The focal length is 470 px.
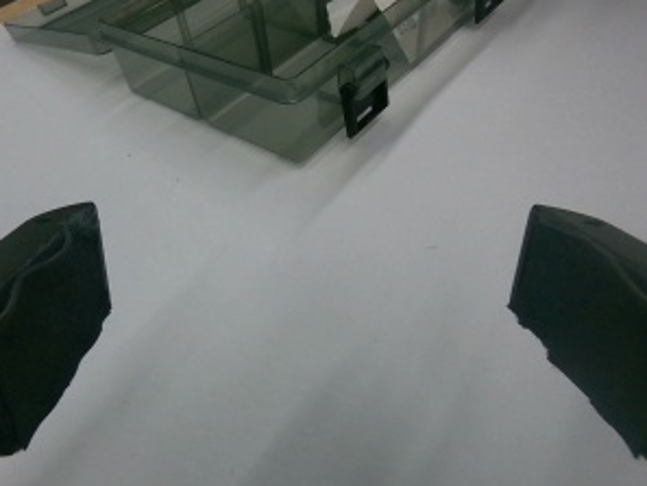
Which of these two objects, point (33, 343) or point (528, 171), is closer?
point (33, 343)

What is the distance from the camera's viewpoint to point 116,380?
0.143m

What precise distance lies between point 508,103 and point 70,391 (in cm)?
21.3

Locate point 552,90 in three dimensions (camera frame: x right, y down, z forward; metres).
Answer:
(0.104, -0.070, 0.226)

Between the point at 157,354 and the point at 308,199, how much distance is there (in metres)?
0.083

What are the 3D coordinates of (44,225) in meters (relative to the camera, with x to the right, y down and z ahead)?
(-0.050, -0.003, 0.080)

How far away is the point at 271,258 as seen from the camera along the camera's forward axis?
0.173 meters

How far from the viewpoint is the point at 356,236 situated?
17.7 cm

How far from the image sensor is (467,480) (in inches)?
4.73

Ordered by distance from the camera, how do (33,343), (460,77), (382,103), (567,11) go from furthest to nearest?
(567,11)
(460,77)
(382,103)
(33,343)

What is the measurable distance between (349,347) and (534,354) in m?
0.053

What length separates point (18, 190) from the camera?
0.685 ft

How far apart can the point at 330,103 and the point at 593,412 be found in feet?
0.455

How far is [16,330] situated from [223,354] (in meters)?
0.087

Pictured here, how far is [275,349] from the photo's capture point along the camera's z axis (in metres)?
0.147

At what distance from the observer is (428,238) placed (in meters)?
0.173

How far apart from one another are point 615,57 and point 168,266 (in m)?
0.231

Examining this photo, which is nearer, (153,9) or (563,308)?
(563,308)

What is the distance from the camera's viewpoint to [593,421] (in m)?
0.128

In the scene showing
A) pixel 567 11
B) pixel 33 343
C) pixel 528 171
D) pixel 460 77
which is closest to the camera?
pixel 33 343

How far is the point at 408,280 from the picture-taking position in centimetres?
16.2

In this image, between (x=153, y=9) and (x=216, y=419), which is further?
(x=153, y=9)

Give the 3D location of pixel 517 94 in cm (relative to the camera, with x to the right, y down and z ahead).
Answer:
(8.9, -6.8, 22.7)
